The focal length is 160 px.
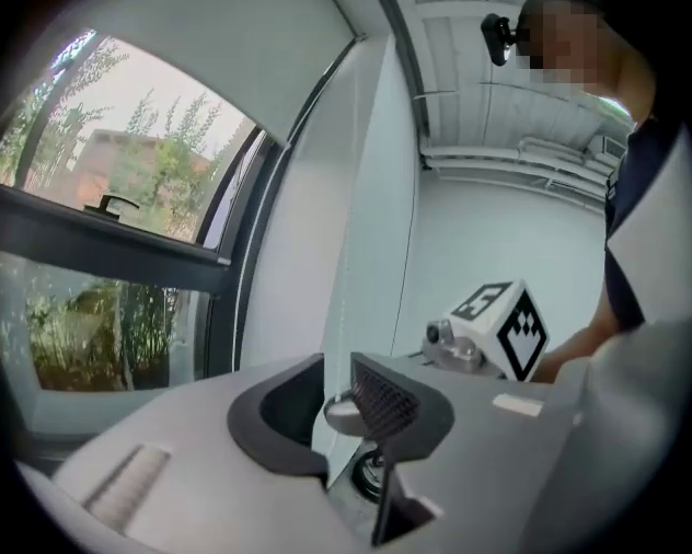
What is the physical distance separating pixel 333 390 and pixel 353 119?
1.972 ft

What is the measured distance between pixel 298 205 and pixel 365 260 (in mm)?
192

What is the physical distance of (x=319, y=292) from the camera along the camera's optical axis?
10.75 inches

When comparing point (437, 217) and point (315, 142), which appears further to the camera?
point (437, 217)

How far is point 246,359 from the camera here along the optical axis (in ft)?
1.127

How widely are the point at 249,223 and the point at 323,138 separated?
0.285 meters

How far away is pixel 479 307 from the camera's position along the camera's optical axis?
4.96 inches

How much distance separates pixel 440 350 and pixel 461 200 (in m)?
2.086

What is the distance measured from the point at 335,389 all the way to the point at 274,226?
1.253 feet

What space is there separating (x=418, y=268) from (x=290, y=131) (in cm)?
157.1

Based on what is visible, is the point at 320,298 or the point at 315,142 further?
the point at 315,142

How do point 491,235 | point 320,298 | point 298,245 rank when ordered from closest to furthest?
point 320,298, point 298,245, point 491,235

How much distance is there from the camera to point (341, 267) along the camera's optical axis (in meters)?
0.269

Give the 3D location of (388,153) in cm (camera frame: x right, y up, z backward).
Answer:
(13.1, 37.7, -42.8)

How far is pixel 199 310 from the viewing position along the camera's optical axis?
1.371 feet

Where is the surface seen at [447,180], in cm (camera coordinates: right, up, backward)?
(122.3, 115.8, -164.1)

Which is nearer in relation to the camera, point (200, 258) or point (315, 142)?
point (200, 258)

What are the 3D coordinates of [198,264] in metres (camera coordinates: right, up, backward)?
(-0.319, 0.026, -0.286)

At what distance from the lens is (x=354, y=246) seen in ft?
1.012

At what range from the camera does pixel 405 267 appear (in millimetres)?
1008

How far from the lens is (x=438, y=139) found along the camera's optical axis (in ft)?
4.118

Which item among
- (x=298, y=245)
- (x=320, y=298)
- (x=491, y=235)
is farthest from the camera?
(x=491, y=235)

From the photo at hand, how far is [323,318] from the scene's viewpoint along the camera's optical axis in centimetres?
26.1
